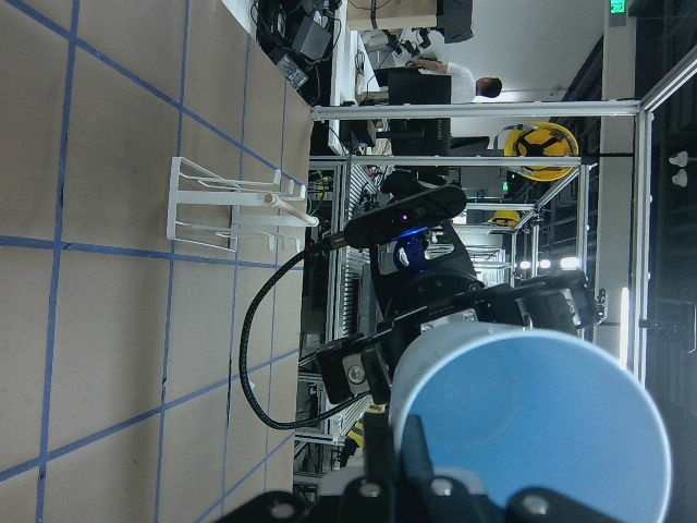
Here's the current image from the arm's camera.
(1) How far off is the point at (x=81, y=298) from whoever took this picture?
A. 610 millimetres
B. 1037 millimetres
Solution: A. 610 millimetres
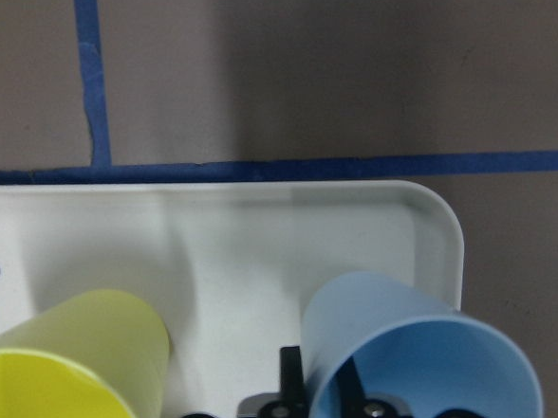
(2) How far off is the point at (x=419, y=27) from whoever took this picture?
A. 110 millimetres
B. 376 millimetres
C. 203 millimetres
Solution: C. 203 millimetres
